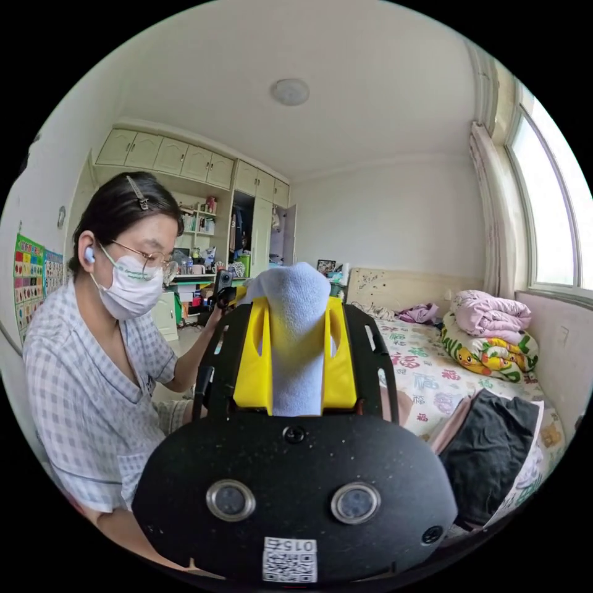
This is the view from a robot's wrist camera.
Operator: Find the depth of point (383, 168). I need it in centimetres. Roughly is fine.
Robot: 309 centimetres
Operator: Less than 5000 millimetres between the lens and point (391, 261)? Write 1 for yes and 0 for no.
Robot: 1
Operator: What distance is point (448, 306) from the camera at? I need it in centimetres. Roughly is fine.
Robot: 259 centimetres
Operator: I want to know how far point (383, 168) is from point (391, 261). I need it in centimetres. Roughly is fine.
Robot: 230 centimetres
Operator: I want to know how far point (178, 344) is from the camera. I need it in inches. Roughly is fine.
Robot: 116 inches
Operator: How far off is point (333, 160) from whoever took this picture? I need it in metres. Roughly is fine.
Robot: 3.55 metres
